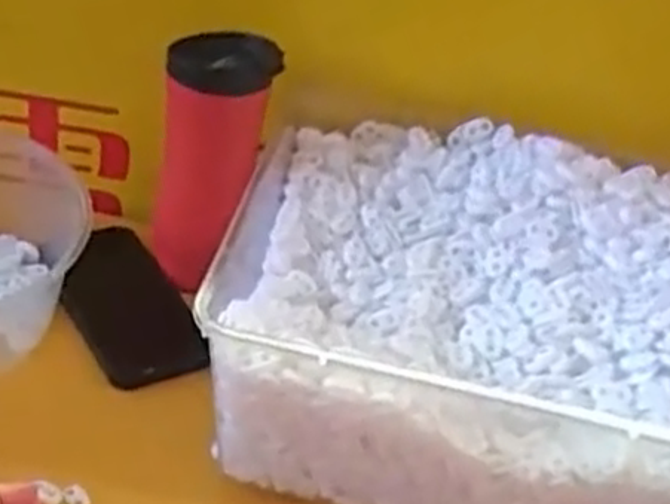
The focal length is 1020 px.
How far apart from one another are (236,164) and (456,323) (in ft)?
0.666

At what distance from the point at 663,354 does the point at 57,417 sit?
0.374 meters

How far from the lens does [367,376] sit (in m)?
0.538

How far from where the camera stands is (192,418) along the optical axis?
2.148ft

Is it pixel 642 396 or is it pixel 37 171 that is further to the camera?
pixel 37 171

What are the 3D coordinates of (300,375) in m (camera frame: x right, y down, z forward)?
(-0.019, 0.066, 0.546)

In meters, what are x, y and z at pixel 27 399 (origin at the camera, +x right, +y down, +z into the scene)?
(-0.200, 0.096, 0.648)

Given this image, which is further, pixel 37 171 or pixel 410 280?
pixel 37 171

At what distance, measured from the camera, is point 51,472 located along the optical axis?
24.17 inches

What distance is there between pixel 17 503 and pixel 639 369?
14.37 inches

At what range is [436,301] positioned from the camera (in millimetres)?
663

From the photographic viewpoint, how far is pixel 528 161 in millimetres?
712

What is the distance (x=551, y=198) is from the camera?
696mm

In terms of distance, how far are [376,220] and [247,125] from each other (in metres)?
0.111

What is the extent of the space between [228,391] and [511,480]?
16.1 cm

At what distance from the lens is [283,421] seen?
573 mm

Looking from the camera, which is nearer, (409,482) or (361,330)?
(409,482)

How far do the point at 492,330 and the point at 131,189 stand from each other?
34.4 centimetres

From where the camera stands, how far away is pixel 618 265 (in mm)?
669

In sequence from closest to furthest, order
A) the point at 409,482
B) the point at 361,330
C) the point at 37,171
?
the point at 409,482, the point at 361,330, the point at 37,171

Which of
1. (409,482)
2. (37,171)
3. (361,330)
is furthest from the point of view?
(37,171)

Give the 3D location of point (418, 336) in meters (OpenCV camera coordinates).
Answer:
(0.051, 0.053, 0.644)

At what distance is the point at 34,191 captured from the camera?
2.758 feet
